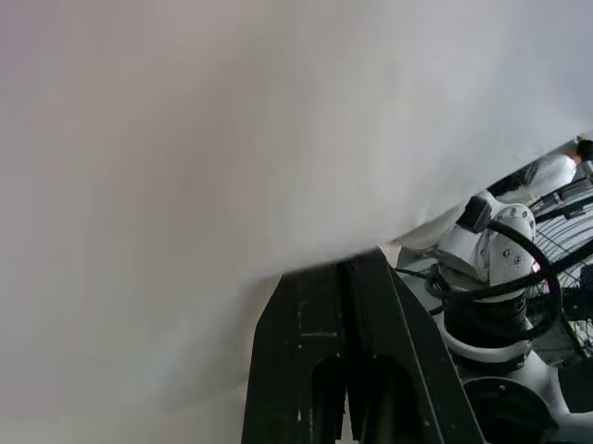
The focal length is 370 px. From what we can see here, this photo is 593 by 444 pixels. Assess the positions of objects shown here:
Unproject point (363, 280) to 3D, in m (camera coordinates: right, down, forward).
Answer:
(0.013, 0.011, 0.069)

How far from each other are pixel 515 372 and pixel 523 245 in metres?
0.097

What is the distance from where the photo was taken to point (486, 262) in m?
0.223

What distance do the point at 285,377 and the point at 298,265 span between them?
0.079 feet

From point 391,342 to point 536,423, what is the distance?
26.2 cm

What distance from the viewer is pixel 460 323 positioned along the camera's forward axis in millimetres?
247

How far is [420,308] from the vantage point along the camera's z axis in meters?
0.066

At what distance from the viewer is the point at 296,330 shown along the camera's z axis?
61mm

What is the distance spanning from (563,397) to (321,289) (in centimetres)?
27.1

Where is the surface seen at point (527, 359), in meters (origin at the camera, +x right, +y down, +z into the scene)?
(0.163, 0.098, 0.254)

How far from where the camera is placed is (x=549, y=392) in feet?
0.811

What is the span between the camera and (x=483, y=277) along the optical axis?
0.748 feet

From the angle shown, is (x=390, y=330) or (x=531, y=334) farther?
(x=531, y=334)

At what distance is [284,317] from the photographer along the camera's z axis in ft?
0.211

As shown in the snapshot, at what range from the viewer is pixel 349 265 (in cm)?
7.3

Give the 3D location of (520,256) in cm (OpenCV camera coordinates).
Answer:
(13.5, 2.1, 21.9)

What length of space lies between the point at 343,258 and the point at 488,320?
0.701 feet

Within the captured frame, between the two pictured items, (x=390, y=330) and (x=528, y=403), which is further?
(x=528, y=403)

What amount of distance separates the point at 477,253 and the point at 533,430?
13.1 centimetres

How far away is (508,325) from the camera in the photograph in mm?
241
